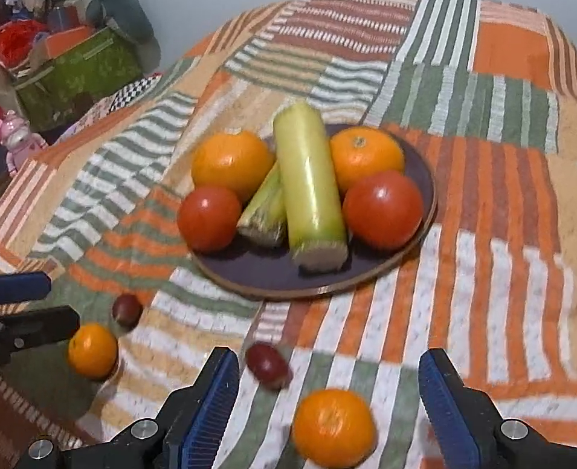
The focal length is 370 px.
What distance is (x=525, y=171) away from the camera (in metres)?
0.263

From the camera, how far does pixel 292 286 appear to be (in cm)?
22.1

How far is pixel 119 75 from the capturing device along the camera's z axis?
141.4 cm

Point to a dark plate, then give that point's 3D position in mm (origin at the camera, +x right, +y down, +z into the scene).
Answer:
(265, 277), at (-15, 27, 238)

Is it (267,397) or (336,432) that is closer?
(336,432)

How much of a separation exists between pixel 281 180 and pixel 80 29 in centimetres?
152.0

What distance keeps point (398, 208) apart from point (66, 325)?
0.622ft

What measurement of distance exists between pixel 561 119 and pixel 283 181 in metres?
0.345

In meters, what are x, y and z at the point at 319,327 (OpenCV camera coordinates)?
(0.017, 0.051, 0.201)

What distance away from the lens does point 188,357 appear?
207mm

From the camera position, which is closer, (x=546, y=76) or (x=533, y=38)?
(x=546, y=76)

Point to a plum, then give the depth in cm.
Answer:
(268,361), 17.8 cm

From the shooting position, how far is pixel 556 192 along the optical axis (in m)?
0.238

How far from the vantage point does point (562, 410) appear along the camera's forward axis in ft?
0.426

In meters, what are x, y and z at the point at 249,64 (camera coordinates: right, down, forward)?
(-0.053, -0.218, 0.445)

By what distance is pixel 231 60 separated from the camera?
44.0 cm

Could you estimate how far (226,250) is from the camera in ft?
0.854

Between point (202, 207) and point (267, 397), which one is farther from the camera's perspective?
point (202, 207)

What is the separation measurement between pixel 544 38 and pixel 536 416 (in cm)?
56.2
